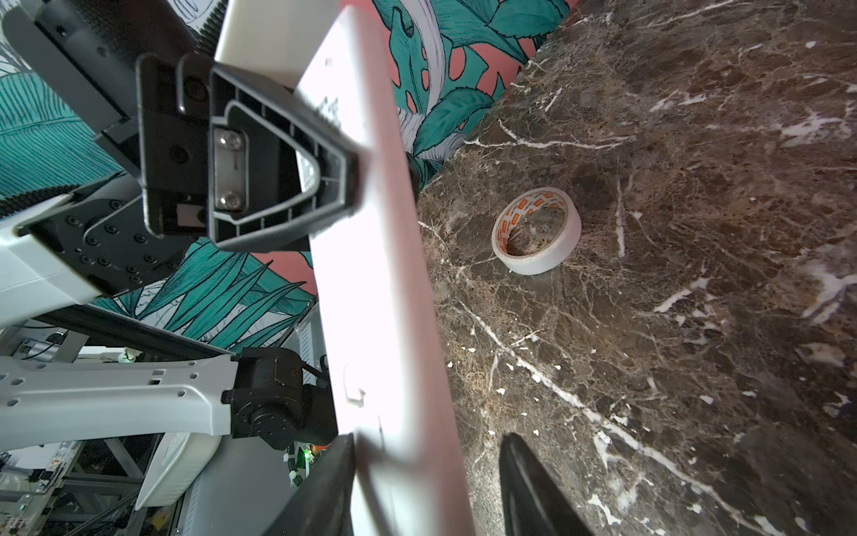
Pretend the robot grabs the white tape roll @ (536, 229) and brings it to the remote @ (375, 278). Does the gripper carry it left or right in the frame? left
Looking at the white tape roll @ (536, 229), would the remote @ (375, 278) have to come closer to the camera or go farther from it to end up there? farther
